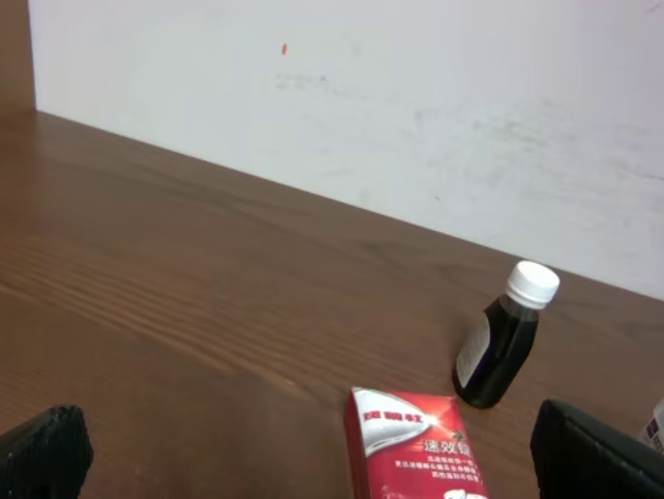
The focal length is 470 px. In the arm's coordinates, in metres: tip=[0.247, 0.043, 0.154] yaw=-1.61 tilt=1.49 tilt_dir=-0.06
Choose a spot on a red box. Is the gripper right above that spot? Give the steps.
Red box: at (414, 462)
Where the gripper would land: below the image
Error right in the image ≈ 0.094 m
Error up in the image ≈ 0.098 m
Image right, in the arm's axes = (cos(yaw), sin(yaw)) = (cos(-1.61), sin(-1.61)) = (-0.039, -0.999)
Image up, in the arm's axes = (-sin(yaw), cos(yaw)) = (0.999, -0.039)
Move = error right · image right + error up · image up = 0.094 · (-0.039, -0.999) + 0.098 · (0.999, -0.039) = (0.094, -0.098) m
Target = tip + move = (0.247, 0.043) + (0.094, -0.098) = (0.341, -0.055) m
Length of the move = √(0.094² + (-0.098)²) = 0.136 m
Lined up (within 0.02 m)? 0.136 ≥ 0.02, so no
